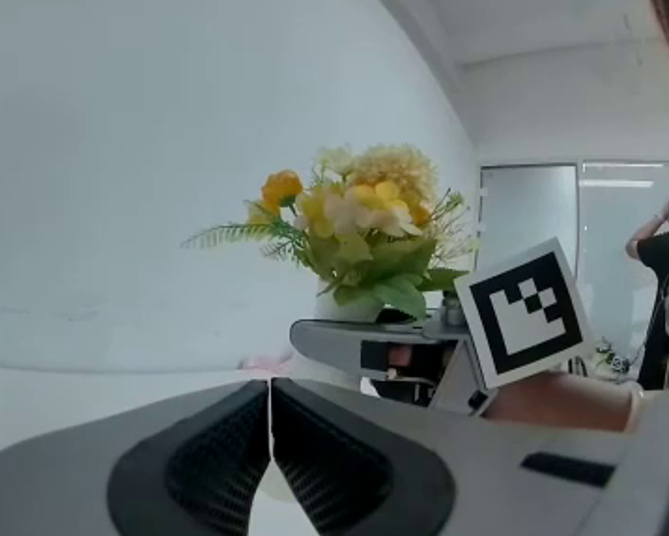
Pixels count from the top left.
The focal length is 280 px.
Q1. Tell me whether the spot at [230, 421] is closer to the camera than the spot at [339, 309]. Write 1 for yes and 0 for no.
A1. 1

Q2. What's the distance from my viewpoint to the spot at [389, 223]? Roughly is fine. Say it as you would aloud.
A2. one hundred ninety-eight millimetres

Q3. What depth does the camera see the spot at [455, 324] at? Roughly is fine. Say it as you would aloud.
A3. one hundred eighty-six millimetres

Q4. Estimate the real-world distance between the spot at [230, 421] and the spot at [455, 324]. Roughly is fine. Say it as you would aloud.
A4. one hundred fifty-three millimetres

